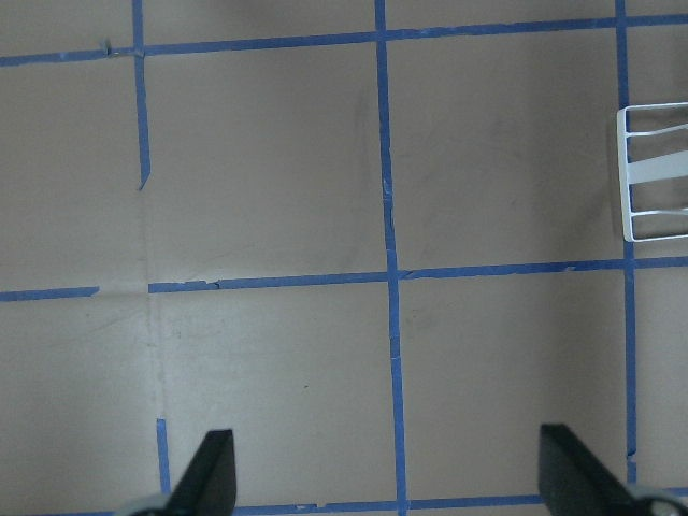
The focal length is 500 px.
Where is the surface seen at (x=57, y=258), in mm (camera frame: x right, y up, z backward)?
(-296, 0, -513)

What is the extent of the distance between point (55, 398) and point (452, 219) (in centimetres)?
45.1

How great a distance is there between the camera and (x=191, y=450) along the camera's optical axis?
0.521m

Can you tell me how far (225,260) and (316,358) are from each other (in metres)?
0.137

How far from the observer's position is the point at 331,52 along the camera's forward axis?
494mm

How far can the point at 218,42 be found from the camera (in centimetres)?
49.6

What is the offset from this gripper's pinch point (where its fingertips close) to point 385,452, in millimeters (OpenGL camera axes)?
(29, -143, -357)

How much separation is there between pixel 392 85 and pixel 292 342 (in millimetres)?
277

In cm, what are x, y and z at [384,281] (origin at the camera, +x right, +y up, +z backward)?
(3.9, -2.3, -50.7)

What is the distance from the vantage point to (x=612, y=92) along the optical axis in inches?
19.34

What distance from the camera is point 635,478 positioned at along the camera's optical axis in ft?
1.685

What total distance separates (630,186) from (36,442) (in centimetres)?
66.5

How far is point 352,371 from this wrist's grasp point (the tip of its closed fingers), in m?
0.358

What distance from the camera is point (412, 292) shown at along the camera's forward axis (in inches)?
19.97

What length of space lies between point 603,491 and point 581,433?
46.1 cm

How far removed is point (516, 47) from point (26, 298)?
1.828 ft

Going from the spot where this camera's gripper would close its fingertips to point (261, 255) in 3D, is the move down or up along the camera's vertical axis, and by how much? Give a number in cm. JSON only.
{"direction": "up", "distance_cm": 6.0}

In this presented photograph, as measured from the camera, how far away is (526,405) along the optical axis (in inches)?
20.14

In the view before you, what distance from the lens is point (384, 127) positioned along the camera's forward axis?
49.8cm

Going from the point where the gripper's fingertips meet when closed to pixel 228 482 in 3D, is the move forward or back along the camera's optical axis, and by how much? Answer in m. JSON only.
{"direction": "back", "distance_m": 0.021}

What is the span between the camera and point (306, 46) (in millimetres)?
495

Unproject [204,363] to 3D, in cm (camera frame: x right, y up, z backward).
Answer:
(-14.6, -10.9, -51.6)
